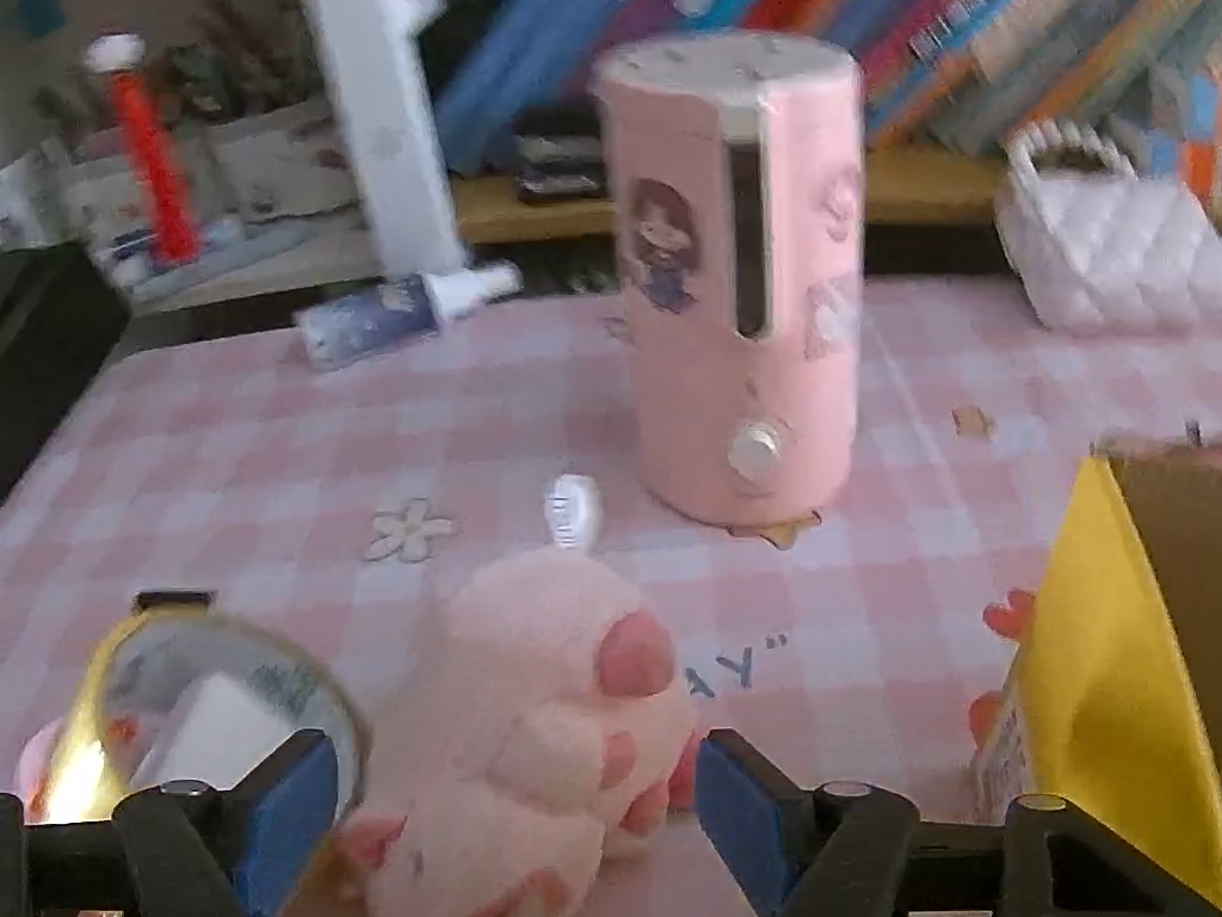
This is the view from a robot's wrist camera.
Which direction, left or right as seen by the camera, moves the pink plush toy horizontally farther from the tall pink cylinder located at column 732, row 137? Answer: left
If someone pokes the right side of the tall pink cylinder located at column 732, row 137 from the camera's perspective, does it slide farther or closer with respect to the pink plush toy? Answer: closer
